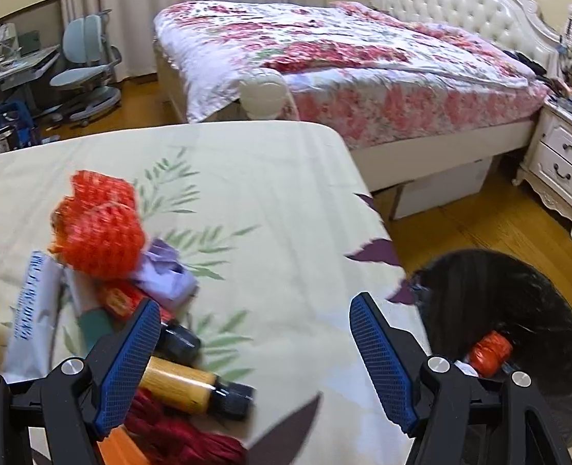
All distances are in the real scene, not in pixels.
dist the spot at pixel [349, 285] to the spot at pixel [110, 19]:
2.87 m
camera depth of the spot at pixel [128, 78]:
2.38 m
line length the spot at pixel [128, 78] to the spot at pixel [464, 110]:
2.72 m
more distant: the spot at pixel [115, 107] or the spot at pixel [63, 147]:
The spot at pixel [115, 107]
greater camera distance (the spot at pixel [506, 190], the spot at pixel [464, 110]):
The spot at pixel [506, 190]
